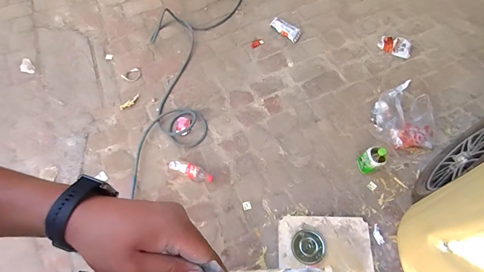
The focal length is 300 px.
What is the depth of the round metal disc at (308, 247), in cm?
130.2
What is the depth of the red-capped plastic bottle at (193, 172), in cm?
145.7
